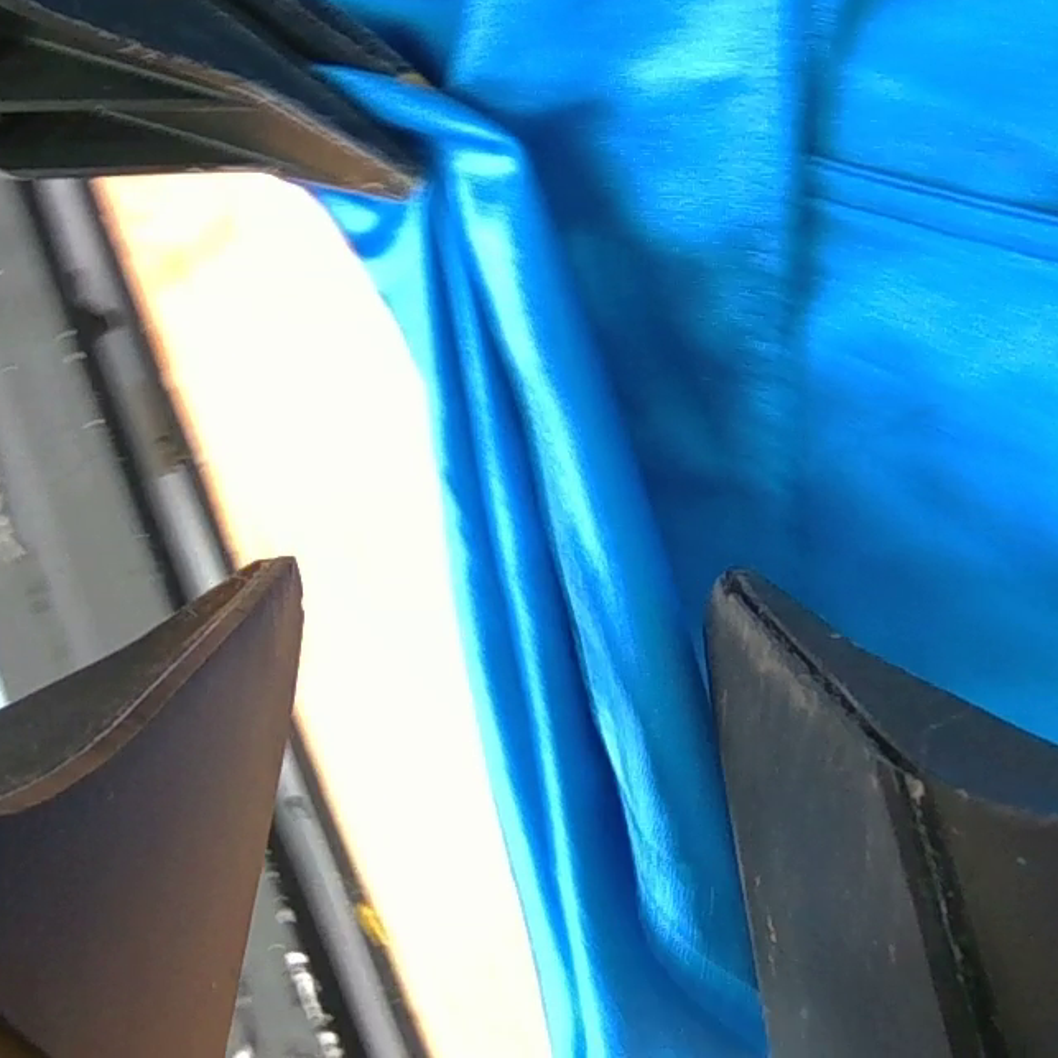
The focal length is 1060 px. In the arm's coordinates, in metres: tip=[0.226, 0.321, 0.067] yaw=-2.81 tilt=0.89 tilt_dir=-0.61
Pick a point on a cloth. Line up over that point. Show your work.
Cloth: pixel (971, 265)
Going straight down, the gripper lands at: (613, 533)
Gap right in the picture: about 0.048 m
Gap up in the picture: about 0.043 m
Picture right, in the arm's axes = (cos(yaw), sin(yaw)) = (cos(-2.81), sin(-2.81)) = (-0.946, -0.326)
Picture up, in the arm's axes = (-sin(yaw), cos(yaw)) = (0.326, -0.946)
Move = gap right * picture right + gap up * picture up = 0.048 * (-0.946, -0.326) + 0.043 * (0.326, -0.946) = (-0.031, -0.056) m
Target = tip + move = (0.226, 0.321) + (-0.031, -0.056) = (0.195, 0.265) m
Distance to move = sqrt((-0.031)^2 + (-0.056)^2) = 0.064 m
Lined up before the move (within 0.02 m)? 0.064 >= 0.02, so no
